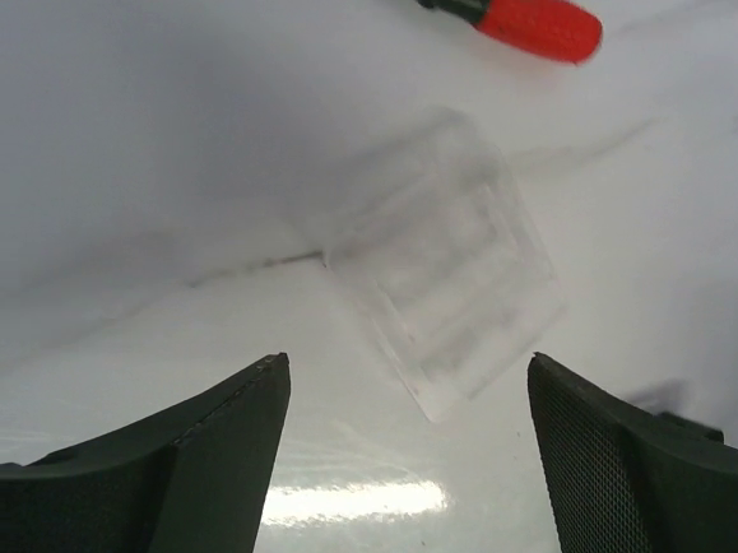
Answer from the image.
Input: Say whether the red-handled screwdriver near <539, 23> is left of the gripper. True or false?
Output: False.
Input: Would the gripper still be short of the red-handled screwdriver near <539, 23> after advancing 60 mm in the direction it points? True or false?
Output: True.
